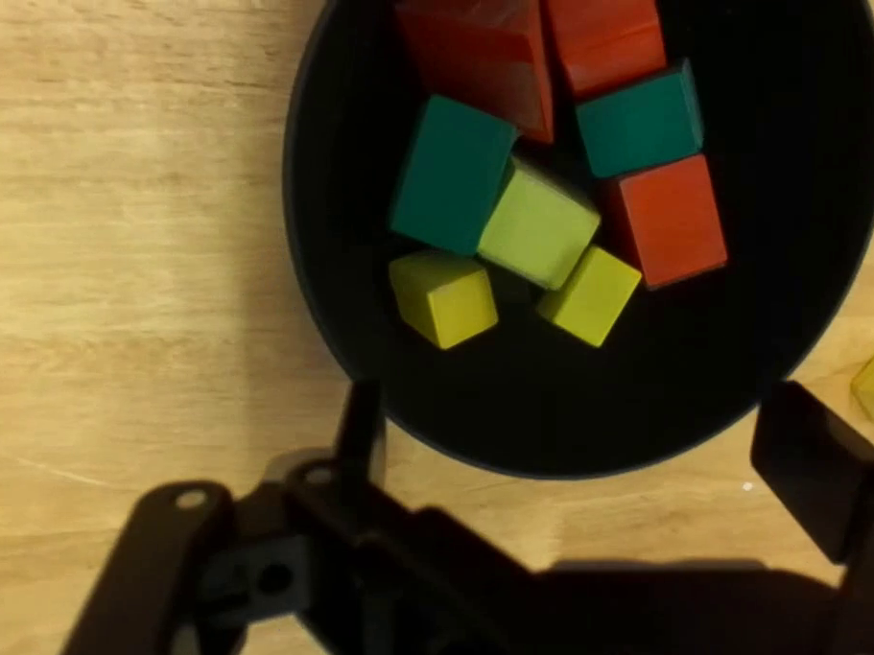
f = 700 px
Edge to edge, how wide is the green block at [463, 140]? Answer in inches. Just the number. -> 1.1
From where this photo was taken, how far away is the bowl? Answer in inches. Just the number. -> 9.2
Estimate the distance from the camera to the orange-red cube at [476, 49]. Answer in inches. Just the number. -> 7.6
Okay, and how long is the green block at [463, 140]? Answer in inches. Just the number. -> 1.6
